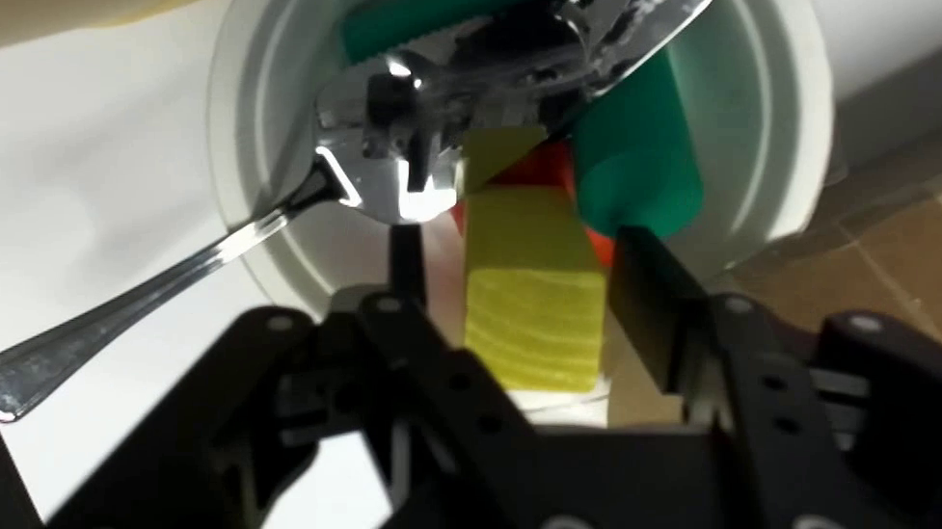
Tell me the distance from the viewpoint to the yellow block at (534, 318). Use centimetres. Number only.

14.9

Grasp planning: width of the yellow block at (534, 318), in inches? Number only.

1.1

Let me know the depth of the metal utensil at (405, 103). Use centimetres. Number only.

18.4

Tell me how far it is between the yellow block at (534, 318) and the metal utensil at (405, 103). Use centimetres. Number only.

6.6

